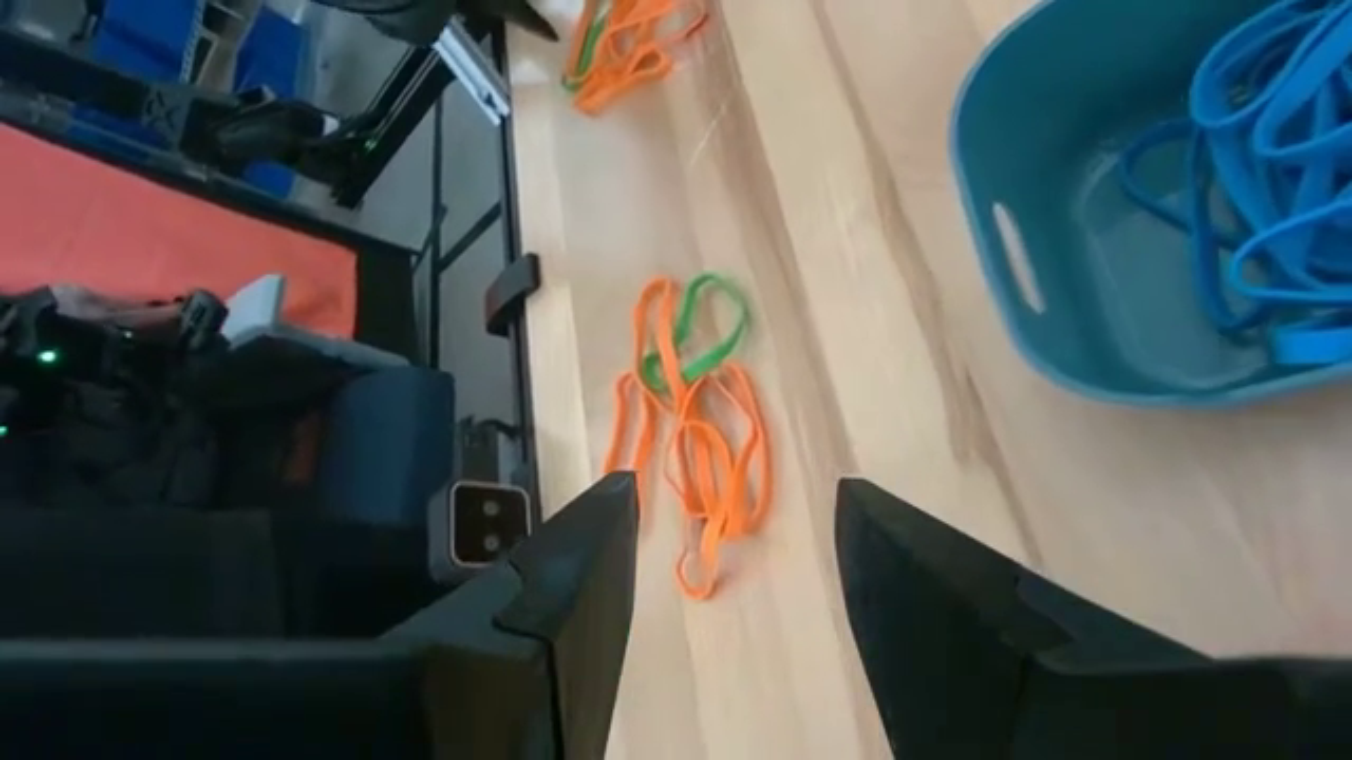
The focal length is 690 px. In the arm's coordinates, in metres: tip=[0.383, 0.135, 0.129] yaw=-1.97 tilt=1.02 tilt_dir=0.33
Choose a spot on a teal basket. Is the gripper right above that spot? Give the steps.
Teal basket: pixel (1082, 74)
Where the gripper would land: (1051, 551)
Error right in the image ≈ 0.041 m
Error up in the image ≈ 0.118 m
Image right, in the arm's axes = (cos(yaw), sin(yaw)) = (cos(-1.97), sin(-1.97)) = (-0.389, -0.921)
Image up, in the arm's axes = (-sin(yaw), cos(yaw)) = (0.921, -0.389)
Move = error right · image right + error up · image up = 0.041 · (-0.389, -0.921) + 0.118 · (0.921, -0.389) = (0.093, -0.084) m
Goal = tip + move = (0.383, 0.135) + (0.093, -0.084) = (0.476, 0.051) m
Distance to move = √(0.093² + (-0.084)²) = 0.125 m
Lined up (within 0.02 m)? 0.125 ≥ 0.02, so no
